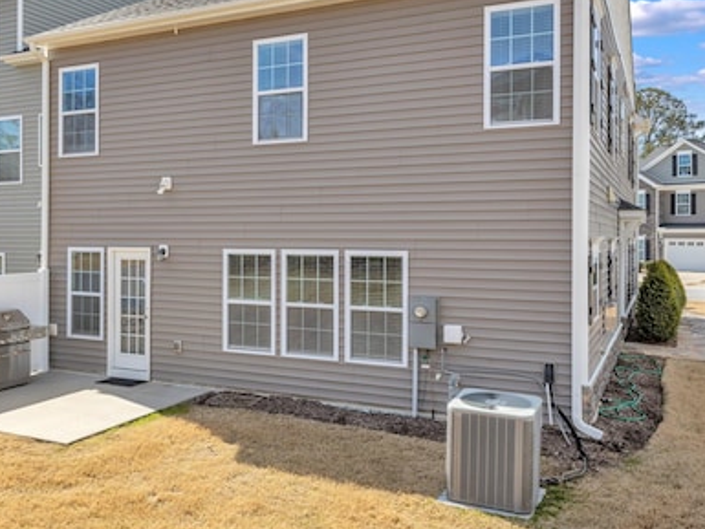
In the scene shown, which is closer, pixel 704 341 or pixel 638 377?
pixel 638 377

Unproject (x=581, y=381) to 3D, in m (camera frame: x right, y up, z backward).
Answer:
(2.49, -1.27, -7.60)

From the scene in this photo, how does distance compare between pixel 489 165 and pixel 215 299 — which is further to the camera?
pixel 215 299

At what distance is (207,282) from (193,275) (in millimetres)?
274

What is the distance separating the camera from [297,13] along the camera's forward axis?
8832 millimetres

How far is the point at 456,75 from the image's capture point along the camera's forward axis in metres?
8.04

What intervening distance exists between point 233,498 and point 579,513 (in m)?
2.87

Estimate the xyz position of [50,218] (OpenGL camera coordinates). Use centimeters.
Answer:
(-503, 76, -1077)

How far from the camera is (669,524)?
563cm

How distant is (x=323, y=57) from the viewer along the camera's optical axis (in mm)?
8728

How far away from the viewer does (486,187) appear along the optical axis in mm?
7982

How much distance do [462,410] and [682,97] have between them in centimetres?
5599

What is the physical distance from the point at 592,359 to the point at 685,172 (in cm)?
3395

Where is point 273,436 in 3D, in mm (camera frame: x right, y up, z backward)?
(-885, -1892, -7491)

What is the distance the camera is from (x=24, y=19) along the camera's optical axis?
12.8 m

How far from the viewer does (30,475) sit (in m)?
6.24

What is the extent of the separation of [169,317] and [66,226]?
2.53 meters

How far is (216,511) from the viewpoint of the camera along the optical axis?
5529 mm

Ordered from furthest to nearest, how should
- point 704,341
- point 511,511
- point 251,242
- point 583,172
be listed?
point 704,341 > point 251,242 > point 583,172 > point 511,511

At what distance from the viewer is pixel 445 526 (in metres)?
5.43

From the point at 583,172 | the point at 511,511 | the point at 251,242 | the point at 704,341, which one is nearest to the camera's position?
the point at 511,511

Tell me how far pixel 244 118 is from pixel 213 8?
158 cm

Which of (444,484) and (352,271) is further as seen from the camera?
(352,271)
